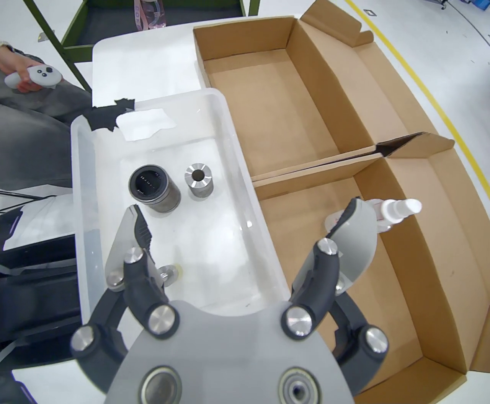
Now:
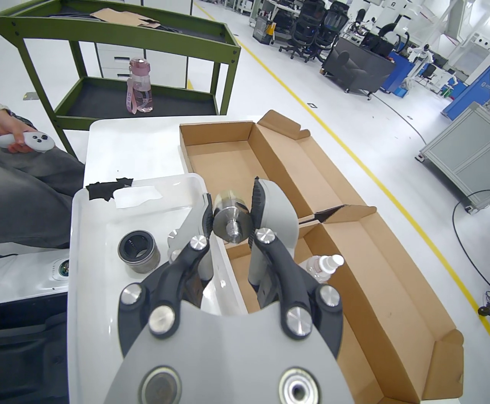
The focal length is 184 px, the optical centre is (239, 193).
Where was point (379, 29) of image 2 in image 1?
out of view
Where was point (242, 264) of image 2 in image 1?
[275, 206]
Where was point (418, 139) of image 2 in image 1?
out of view
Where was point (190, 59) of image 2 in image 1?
out of view
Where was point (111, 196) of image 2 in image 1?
[115, 125]
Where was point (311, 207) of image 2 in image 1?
[372, 136]
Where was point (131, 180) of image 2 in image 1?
[133, 101]
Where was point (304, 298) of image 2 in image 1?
on the gripper
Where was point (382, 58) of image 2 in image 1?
out of view
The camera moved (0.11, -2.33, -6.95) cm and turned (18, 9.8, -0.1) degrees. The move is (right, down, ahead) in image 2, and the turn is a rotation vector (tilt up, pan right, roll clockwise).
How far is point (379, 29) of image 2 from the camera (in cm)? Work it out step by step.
Same point in image 1: out of view, so can't triangulate
Estimated depth ~ 253.9 cm
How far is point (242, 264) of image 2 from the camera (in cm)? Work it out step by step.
Same point in image 1: (275, 206)
Lens distortion: small
Without the rotation = (275, 206) rotated by (-18, -9.8, 0.1) degrees = (244, 267)
Disparity in y = 267 - 264 = 3 px, too small to triangulate
Estimated depth ~ 35.5 cm
